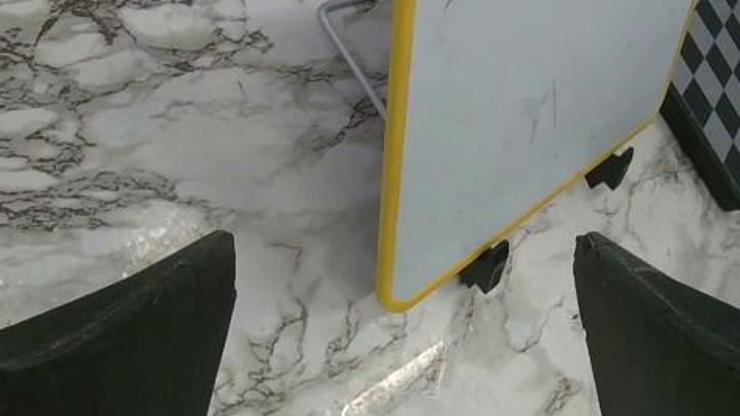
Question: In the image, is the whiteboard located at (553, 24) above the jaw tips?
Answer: Yes

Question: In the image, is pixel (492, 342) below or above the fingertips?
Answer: Below

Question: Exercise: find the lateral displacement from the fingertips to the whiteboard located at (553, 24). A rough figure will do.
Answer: Right: 0.06 metres

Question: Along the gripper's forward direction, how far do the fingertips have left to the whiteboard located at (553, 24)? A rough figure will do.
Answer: 0.14 metres

